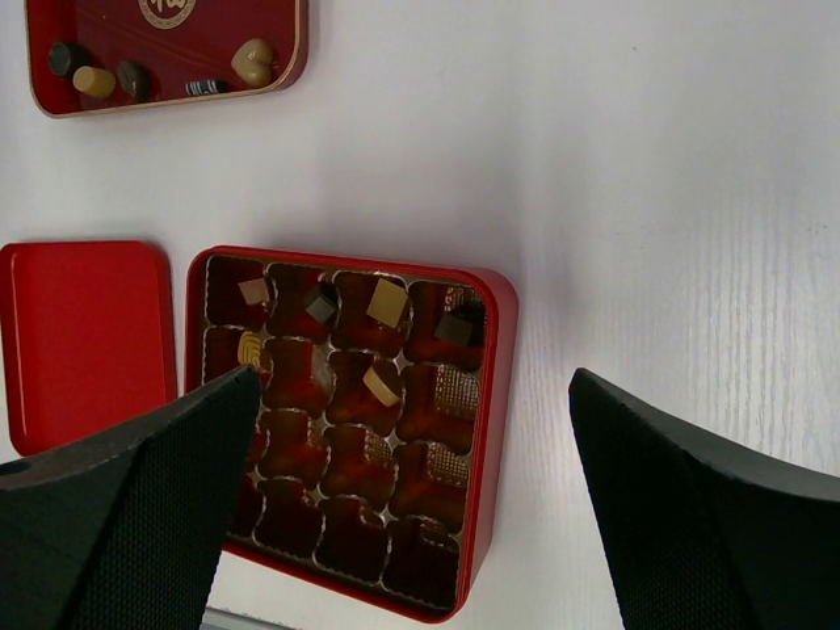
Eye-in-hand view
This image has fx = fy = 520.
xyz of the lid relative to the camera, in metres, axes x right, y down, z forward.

(-0.270, -0.005, 0.409)

